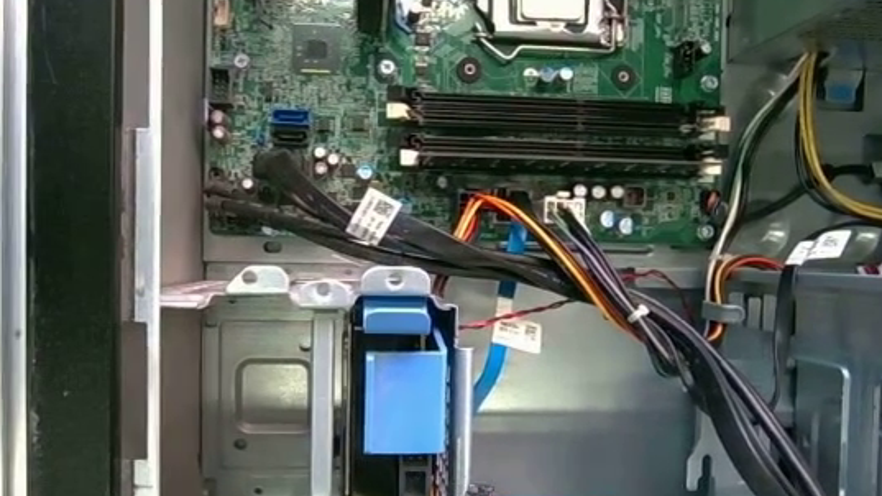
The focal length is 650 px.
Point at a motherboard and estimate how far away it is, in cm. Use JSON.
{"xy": [444, 36], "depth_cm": 30.3}
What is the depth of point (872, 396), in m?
0.22
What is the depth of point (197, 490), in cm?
29.2
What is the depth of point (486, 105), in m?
0.30
